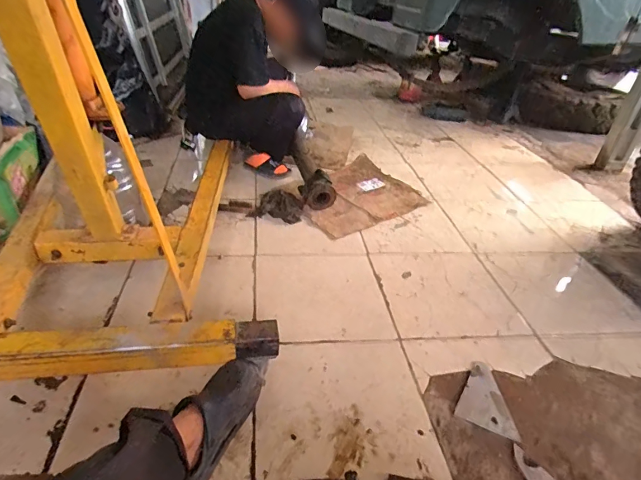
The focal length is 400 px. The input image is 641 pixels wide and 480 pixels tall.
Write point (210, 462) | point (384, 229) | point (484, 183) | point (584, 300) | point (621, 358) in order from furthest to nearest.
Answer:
point (484, 183), point (384, 229), point (584, 300), point (621, 358), point (210, 462)

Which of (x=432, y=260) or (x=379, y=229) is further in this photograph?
(x=379, y=229)

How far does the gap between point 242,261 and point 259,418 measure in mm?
568

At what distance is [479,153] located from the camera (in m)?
2.323

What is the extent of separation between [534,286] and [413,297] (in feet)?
1.510

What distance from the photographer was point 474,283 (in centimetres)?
138.1

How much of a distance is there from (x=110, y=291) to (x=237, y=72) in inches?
45.78

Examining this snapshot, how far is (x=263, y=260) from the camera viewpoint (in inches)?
53.92

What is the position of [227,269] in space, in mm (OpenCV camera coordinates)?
(-307, 98, 1299)

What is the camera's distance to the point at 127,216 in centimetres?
122.7

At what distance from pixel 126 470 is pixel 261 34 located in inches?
68.10

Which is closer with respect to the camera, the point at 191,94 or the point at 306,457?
the point at 306,457

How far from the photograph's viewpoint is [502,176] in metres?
2.152

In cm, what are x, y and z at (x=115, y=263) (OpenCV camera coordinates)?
(-62.2, 7.2, 118.0)

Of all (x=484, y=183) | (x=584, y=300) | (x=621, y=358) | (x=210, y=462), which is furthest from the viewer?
(x=484, y=183)

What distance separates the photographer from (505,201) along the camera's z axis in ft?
6.153

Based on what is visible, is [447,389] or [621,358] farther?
[621,358]

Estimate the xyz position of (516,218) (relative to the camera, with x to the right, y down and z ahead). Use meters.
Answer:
(0.811, -0.090, 1.739)

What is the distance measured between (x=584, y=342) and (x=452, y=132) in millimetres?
1761

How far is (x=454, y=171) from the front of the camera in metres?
2.165

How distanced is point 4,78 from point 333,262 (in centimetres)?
145.8

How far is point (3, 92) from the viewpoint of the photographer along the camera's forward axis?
1.515m

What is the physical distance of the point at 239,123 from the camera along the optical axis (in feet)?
6.373
